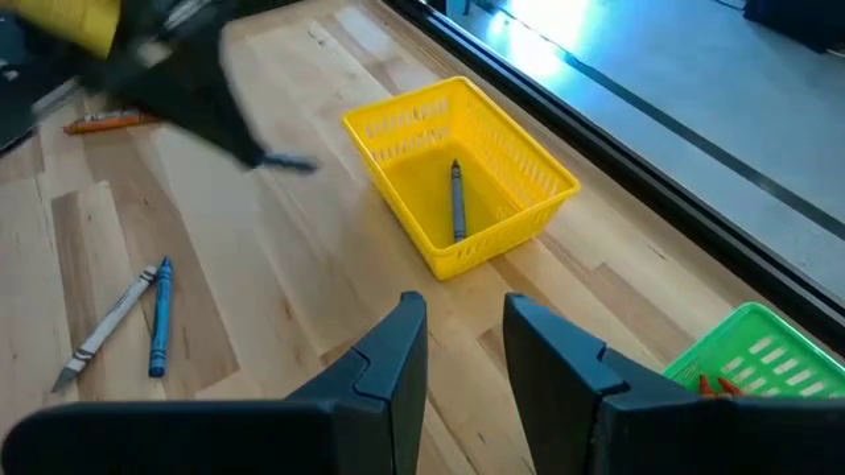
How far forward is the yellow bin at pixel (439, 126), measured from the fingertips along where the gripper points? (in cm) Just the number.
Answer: 28.7
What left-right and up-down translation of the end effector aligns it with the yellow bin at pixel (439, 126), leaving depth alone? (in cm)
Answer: left 0.4 and up 1.5
